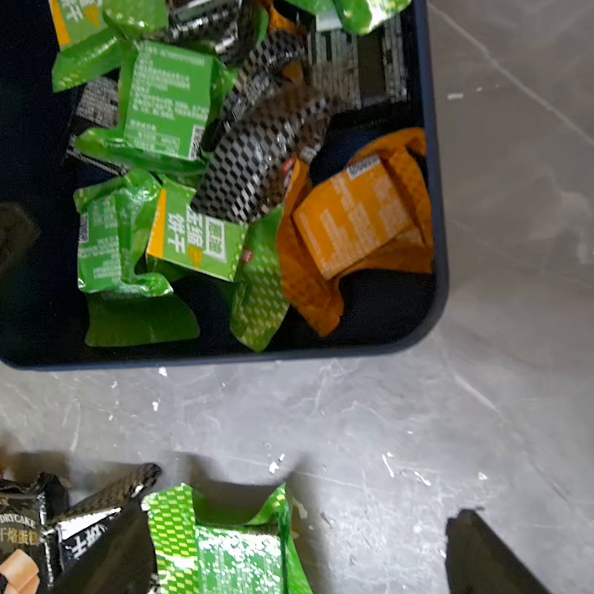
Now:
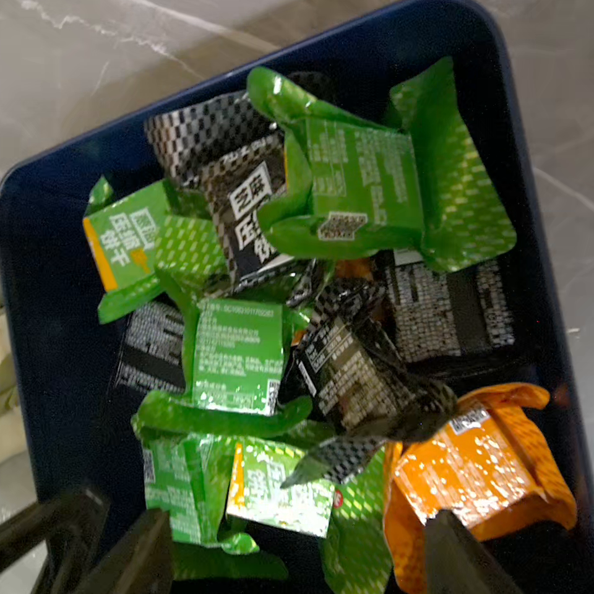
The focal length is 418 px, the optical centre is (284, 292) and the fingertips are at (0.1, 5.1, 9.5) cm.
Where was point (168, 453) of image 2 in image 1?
[101, 208]
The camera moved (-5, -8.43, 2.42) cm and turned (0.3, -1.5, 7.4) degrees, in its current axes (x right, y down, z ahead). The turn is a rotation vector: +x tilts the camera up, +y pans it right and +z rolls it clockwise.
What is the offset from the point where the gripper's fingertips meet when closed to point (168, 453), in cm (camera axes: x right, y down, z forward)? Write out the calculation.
Match in image 1: (101, 208)
Lens distortion: small, but non-square pixels can throw off triangulation
Depth by eye ~ 17.6 cm
Right of the camera ~ -4.9 cm
Down from the camera ~ 6.3 cm
Offset = (right, down, depth) - fingertips = (-4.9, 6.3, 17.6) - (0.1, 5.1, 9.5) = (-5.0, 1.2, 8.1) cm
Between the fingers? no
